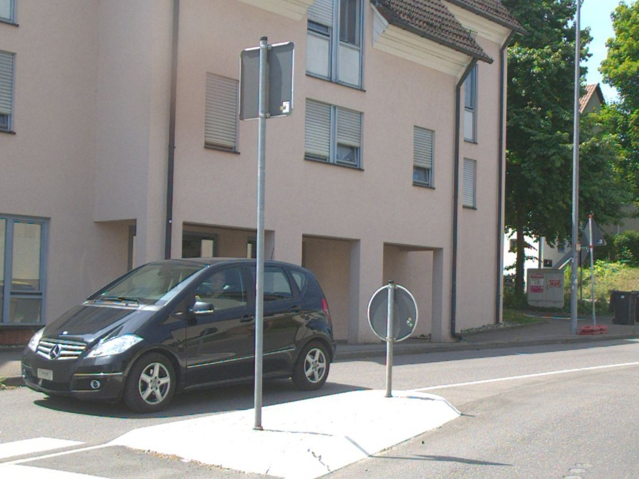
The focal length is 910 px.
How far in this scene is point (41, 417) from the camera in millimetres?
9025

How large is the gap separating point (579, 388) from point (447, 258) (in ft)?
34.7

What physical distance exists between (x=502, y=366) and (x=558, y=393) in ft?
11.3

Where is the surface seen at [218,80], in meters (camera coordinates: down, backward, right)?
(-2.89, -17.57, -1.92)

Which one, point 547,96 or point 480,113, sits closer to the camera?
point 480,113

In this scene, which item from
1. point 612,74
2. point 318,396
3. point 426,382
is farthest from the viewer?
point 612,74

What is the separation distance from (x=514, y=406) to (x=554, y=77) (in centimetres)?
2250

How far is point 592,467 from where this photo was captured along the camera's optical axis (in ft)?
23.0

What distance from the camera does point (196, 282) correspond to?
10.1 m

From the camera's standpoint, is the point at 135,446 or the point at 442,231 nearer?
the point at 135,446

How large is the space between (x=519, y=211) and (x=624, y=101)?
42.2ft

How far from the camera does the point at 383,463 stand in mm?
7258

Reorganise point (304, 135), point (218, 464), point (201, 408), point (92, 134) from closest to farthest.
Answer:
point (218, 464)
point (201, 408)
point (92, 134)
point (304, 135)

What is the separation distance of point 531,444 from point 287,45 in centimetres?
403

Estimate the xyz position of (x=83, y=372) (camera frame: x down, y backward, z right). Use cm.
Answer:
(127, -917, -236)

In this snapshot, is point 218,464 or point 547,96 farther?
point 547,96

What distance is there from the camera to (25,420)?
888cm

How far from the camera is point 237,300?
10783 millimetres

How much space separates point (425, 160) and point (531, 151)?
8.00m

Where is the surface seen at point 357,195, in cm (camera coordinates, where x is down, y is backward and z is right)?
(-92, -2021, 84)

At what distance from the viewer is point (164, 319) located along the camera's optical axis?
967cm

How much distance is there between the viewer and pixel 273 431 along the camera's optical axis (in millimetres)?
7644

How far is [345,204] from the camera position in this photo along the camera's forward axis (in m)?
19.9
